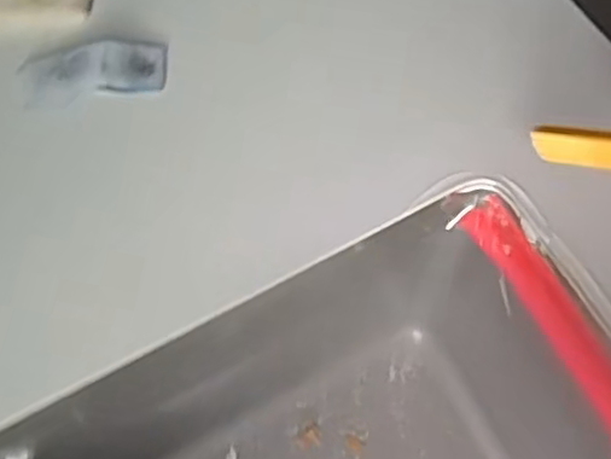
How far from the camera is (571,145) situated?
0.324m

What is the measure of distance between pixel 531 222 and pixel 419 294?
0.179 m

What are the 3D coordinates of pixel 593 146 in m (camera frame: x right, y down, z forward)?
(0.127, -0.037, 0.322)

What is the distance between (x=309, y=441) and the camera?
52.6 centimetres

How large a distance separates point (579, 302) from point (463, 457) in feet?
0.670

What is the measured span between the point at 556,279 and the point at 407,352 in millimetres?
191

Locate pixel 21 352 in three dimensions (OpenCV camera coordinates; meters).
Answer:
(-0.210, 0.090, 0.522)

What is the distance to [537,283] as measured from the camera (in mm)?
379

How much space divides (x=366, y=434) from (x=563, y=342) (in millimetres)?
201

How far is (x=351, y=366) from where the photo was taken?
543 mm

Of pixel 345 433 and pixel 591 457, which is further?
pixel 345 433

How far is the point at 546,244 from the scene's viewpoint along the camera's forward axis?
369mm

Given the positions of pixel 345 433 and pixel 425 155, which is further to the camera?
pixel 345 433

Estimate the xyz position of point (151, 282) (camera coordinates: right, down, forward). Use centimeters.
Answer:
(-11.8, 4.0, 54.2)

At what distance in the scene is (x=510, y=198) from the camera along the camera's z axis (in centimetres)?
37.5

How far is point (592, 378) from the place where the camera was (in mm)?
366

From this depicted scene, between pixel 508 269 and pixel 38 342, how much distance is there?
34.5 cm

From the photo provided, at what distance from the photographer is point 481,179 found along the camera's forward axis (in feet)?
1.238

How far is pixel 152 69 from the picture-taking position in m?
0.404
